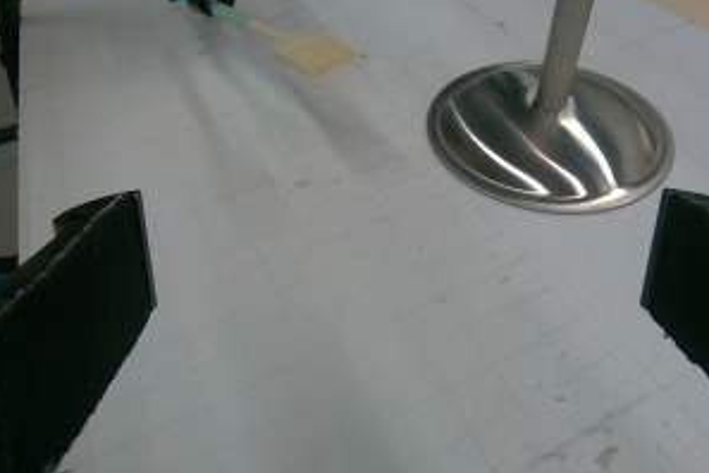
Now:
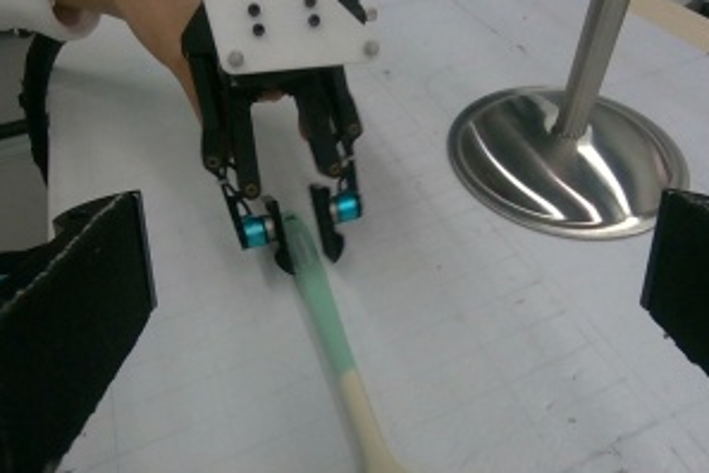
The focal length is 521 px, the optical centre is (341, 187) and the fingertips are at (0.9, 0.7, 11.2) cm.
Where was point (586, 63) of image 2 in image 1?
[561, 30]
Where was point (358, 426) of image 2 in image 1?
[341, 415]
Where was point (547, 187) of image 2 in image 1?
[530, 162]
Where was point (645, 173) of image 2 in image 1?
[630, 144]
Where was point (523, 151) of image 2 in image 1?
[505, 127]
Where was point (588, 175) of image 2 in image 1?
[571, 148]
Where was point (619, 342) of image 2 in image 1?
[606, 317]
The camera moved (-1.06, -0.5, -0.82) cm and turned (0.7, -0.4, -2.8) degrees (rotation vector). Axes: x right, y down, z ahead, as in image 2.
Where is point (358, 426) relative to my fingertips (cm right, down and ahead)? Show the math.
In image 1: (341, 415)
Lens distortion: small
Corrected for the turn = (341, 415) rotated by (-0.7, 0.4, 2.8) degrees = (333, 422)
Disparity in x = 333 - 358 = -25 px
Pixels from centre = 333 - 341 = -8 px
Depth = (focal length * move right - pixels from centre * move ahead) / disparity = (521 * (-1.06) - (-8) * (-0.82)) / (-25) = (-552.26 - 6.56) / (-25) = -558.82 / (-25) = 22.4 cm
Right of the camera = (x - centre x) * depth / focal length = (358 - 341) * 22.4 / 521 = 0.7 cm
Down from the camera = (y - centre y) * depth / focal length = (426 - 187) * 22.4 / 521 = 10.3 cm
Offset = (right, down, depth) - fingertips = (0.7, 10.3, 22.4) - (0.9, 0.7, 11.2) = (-0.2, 9.6, 11.2) cm
Would the fingertips close on that exact spot? no
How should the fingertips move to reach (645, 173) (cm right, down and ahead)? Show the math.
In image 1: (630, 144)
Lens distortion: small
Corrected for the turn = (630, 144) rotated by (-0.7, 0.4, 2.8) degrees = (636, 165)
Disparity in x = 636 - 645 = -9 px, too small to triangulate
Estimated depth: about 31.3 cm
Right of the camera = (x - centre x) * depth / focal length = (645 - 341) * 31.3 / 521 = 18.3 cm
Down from the camera = (y - centre y) * depth / focal length = (173 - 187) * 31.3 / 521 = -0.8 cm
Offset = (right, down, depth) - fingertips = (18.3, -0.8, 31.3) - (0.9, 0.7, 11.2) = (17.4, -1.5, 20.1) cm
Would the fingertips close on that exact spot? no
